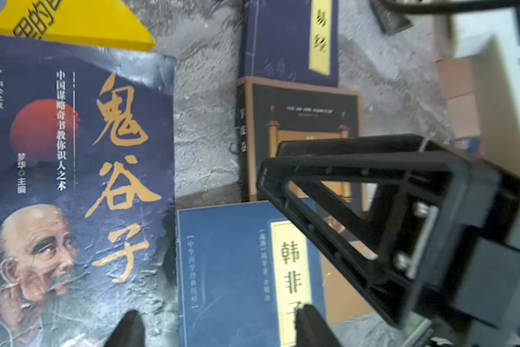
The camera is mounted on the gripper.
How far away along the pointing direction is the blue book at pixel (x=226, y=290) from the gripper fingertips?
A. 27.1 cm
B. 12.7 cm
B. 12.7 cm
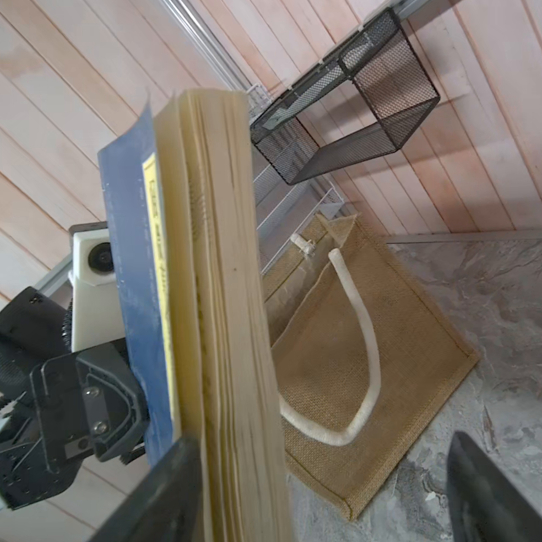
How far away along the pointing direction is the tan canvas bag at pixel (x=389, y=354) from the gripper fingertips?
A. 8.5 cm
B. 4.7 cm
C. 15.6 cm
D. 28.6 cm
D. 28.6 cm
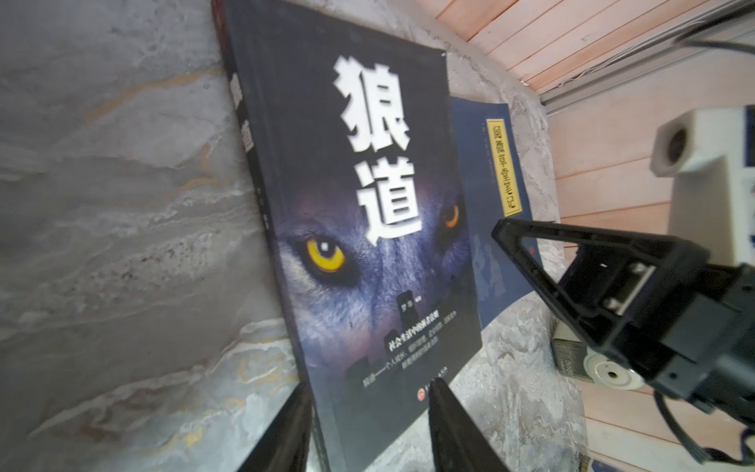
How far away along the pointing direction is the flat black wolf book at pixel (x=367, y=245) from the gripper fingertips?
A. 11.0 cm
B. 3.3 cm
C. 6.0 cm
C. 6.0 cm
